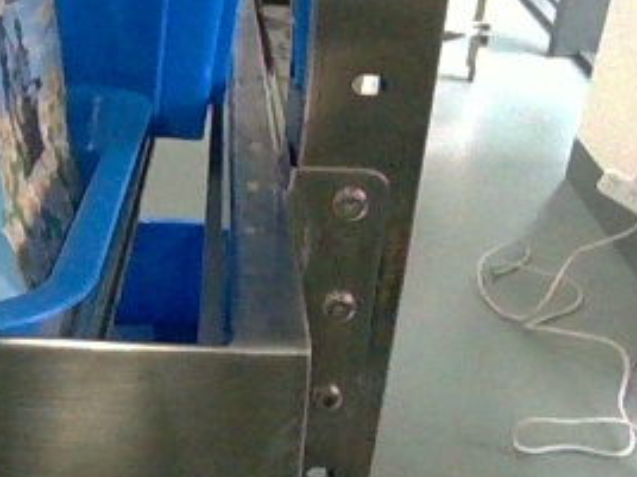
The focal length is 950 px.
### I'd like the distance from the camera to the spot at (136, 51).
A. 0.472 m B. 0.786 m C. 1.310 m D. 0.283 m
A.

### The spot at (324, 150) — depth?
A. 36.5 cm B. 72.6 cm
A.

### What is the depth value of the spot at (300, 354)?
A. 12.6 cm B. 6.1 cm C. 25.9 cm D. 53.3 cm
C.

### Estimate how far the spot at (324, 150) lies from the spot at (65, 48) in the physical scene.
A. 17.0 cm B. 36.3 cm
A.

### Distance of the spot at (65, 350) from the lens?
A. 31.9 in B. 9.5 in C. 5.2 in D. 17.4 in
B.

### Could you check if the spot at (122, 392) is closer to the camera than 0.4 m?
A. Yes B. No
A.

